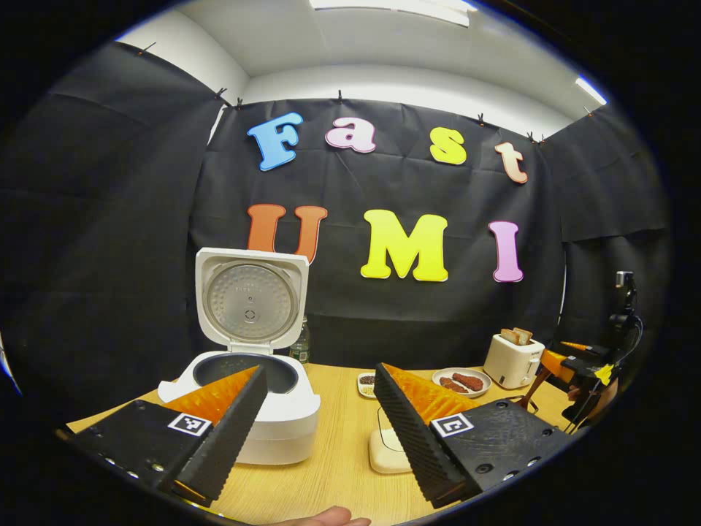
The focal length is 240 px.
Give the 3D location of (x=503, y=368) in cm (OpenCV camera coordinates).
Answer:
(46.0, 34.4, 50.8)

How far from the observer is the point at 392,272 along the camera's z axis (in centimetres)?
83.0

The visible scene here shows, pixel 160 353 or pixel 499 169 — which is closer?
pixel 160 353

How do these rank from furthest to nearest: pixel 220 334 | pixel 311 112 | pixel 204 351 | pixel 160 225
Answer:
1. pixel 311 112
2. pixel 204 351
3. pixel 160 225
4. pixel 220 334

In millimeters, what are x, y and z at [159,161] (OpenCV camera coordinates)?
(-692, -437, 563)

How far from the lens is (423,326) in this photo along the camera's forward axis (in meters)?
0.805

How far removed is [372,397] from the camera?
19.58 inches

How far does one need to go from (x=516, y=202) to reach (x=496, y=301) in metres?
0.494

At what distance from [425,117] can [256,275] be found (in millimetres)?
1099

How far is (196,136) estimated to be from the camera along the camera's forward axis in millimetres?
697

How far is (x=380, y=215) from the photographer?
2.793 feet

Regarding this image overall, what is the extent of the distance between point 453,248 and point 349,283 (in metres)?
0.432

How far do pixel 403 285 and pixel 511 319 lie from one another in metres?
0.503

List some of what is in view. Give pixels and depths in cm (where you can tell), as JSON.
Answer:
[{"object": "wooden table", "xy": [342, 467]}, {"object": "rice cooker", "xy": [285, 428], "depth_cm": 20.5}]

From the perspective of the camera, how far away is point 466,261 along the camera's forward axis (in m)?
0.820

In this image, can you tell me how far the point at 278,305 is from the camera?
0.455 meters

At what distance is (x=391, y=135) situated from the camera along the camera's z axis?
872mm

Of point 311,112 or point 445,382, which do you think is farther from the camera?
point 311,112
